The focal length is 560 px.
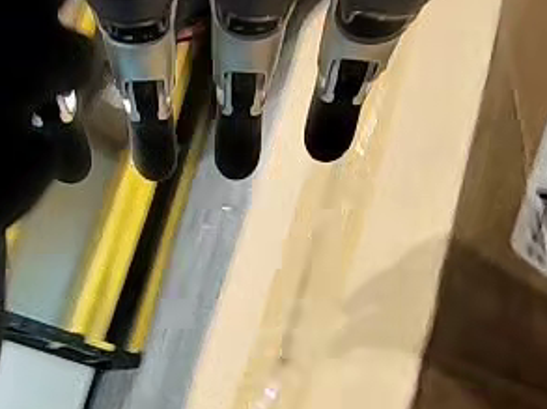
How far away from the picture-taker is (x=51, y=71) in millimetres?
61

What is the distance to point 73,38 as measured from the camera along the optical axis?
0.063 meters

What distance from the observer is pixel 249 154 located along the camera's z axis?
0.158 meters

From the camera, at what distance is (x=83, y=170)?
0.134 metres
